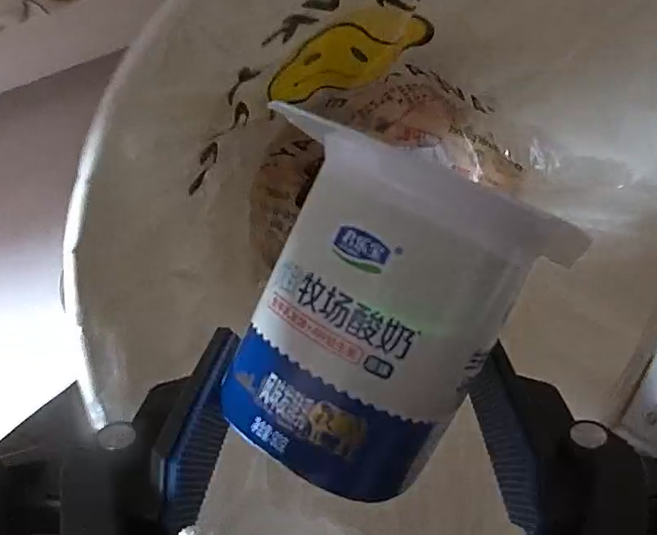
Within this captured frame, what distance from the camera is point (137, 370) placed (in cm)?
15.4

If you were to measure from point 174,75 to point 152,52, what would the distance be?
0.82 inches

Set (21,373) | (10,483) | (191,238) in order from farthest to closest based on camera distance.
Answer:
(21,373)
(191,238)
(10,483)

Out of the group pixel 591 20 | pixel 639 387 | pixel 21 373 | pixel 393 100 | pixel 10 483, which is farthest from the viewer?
pixel 21 373

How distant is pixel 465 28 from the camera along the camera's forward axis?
0.215 m

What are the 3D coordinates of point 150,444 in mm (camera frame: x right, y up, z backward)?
(-31, -31, -80)

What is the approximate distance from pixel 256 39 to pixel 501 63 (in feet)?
0.441

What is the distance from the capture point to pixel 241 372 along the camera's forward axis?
0.313ft

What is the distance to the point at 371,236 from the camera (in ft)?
0.272

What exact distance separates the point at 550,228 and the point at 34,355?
0.495 m

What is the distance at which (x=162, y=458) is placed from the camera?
77mm

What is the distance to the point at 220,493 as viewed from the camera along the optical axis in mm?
166

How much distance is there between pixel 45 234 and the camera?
40.3 centimetres

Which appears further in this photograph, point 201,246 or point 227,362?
point 201,246

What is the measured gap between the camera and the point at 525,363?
0.291 meters

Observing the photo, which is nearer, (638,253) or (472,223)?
(472,223)

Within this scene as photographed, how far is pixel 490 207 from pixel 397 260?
18 mm

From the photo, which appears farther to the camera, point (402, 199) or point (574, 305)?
point (574, 305)

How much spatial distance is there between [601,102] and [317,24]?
0.137 meters

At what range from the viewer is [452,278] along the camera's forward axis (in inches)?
3.17

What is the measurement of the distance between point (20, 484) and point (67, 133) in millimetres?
382

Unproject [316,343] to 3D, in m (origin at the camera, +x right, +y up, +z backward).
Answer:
(-0.002, -0.013, -0.086)

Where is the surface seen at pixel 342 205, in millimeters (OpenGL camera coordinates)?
(2, 11, -87)
